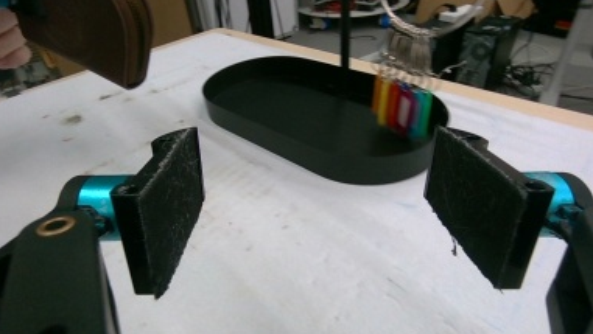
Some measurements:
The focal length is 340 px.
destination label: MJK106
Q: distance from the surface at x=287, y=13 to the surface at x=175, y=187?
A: 267.0 centimeters.
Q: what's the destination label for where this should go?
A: it's MJK106
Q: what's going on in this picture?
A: a gripper with two black padded fingers is over a worn white table, facing a black oval tray with a post and some colorful tags hanging above it, while a hand holds a brown item off to the left.
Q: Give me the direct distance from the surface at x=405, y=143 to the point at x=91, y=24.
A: 27.8 centimeters.
